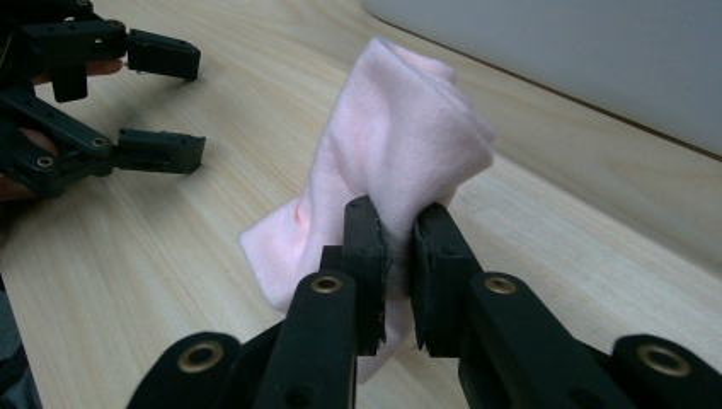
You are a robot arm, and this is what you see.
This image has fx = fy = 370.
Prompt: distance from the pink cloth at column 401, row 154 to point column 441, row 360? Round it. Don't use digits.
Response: Nine centimetres.

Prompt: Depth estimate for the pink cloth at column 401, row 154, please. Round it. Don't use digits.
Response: Eight centimetres.

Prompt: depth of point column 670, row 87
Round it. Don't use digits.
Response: Thirteen centimetres.

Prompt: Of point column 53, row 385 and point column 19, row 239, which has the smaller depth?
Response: Point column 53, row 385.

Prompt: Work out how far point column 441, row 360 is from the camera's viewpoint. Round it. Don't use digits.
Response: Thirteen centimetres.

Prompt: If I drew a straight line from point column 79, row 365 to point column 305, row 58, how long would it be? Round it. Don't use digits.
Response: Twenty centimetres.

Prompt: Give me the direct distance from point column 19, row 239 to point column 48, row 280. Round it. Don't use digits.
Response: Five centimetres.

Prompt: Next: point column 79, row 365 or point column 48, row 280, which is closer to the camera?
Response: Point column 79, row 365.

